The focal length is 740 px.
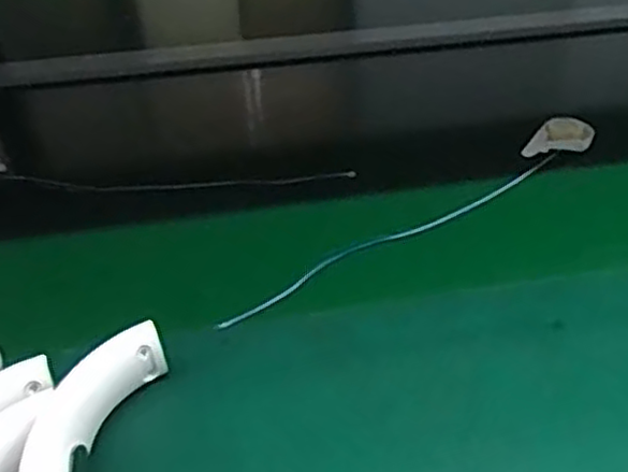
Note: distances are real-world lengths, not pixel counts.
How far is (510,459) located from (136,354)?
0.735 feet

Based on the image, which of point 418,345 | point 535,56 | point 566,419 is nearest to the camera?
point 566,419

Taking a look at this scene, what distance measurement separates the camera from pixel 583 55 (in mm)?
2444

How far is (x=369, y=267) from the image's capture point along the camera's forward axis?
54.4 cm

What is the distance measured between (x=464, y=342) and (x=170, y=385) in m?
0.186

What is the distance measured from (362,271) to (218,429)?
15.8cm

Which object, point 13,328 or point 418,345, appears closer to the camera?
point 418,345

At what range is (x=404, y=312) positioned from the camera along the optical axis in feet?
1.657

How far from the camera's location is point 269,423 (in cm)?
44.6

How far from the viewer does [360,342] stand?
490 millimetres

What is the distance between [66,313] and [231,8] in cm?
100.0

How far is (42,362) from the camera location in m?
0.448

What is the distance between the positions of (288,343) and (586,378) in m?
0.190

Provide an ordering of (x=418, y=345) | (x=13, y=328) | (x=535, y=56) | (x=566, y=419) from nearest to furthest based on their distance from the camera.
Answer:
(x=566, y=419)
(x=418, y=345)
(x=13, y=328)
(x=535, y=56)

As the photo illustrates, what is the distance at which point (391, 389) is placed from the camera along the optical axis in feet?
1.508

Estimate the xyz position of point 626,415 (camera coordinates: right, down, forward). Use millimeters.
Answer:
(183, 105, 428)

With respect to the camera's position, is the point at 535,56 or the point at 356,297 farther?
the point at 535,56

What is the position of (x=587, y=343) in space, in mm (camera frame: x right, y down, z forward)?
(176, 69, 467)

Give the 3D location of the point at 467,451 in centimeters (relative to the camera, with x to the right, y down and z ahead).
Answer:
(8.7, 12.0, 42.3)

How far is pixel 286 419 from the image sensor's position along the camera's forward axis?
0.447 metres

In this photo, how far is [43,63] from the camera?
3.007ft

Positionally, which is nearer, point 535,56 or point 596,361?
point 596,361
